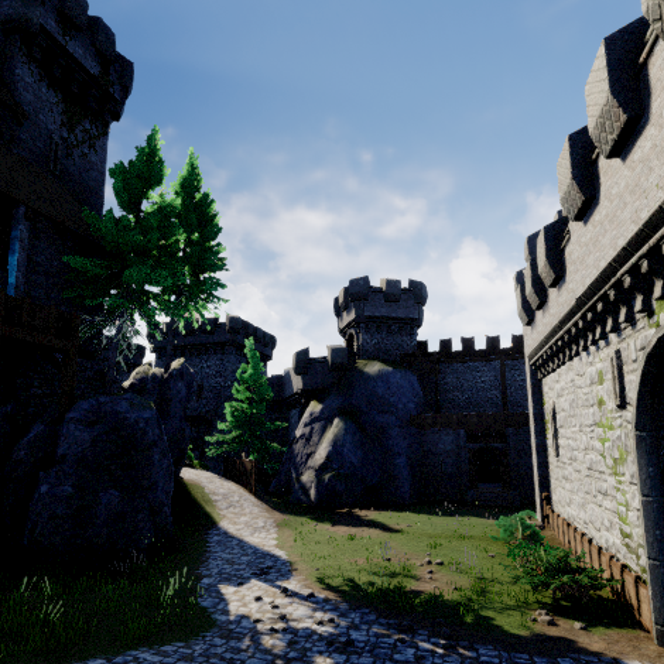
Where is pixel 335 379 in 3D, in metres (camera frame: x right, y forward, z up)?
(0.24, 35.71, -3.94)

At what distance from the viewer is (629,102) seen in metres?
8.99

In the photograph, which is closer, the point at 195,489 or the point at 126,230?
the point at 126,230

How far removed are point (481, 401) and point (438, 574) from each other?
24.7 metres

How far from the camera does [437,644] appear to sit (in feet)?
30.7

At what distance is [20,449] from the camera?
15114 mm

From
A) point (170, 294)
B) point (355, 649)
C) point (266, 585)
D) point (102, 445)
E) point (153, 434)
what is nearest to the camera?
point (355, 649)

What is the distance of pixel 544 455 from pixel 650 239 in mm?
15704

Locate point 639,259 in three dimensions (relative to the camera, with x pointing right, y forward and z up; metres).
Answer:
(6.21, 9.43, 1.41)

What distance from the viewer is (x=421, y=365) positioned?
3930cm

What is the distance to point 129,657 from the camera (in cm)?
828

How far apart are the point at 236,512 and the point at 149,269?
13.3 meters

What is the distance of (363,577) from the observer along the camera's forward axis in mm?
14106

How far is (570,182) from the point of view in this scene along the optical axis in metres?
12.2

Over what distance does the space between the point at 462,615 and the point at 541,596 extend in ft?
9.50

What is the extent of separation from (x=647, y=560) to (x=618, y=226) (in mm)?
7386

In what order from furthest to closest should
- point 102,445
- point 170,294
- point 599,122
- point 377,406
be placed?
1. point 377,406
2. point 170,294
3. point 102,445
4. point 599,122

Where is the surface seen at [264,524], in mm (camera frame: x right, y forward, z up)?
(-3356, 21638, -9664)

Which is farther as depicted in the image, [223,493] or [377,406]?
[377,406]

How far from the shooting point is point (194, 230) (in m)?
25.8

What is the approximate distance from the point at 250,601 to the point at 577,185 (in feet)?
46.1

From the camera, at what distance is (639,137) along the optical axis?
910 cm

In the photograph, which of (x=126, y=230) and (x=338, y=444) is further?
(x=338, y=444)
